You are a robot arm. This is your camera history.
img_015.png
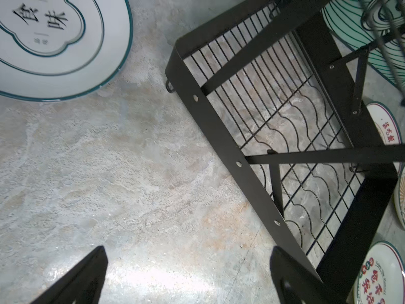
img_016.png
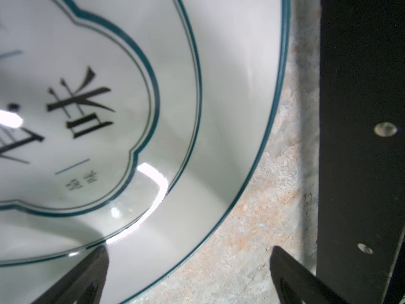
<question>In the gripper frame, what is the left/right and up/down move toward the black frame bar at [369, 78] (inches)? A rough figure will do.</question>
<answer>Right 4 inches, up 3 inches</answer>
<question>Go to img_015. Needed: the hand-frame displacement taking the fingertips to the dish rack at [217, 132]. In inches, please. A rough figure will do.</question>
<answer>Right 2 inches, up 1 inch, forward 6 inches</answer>
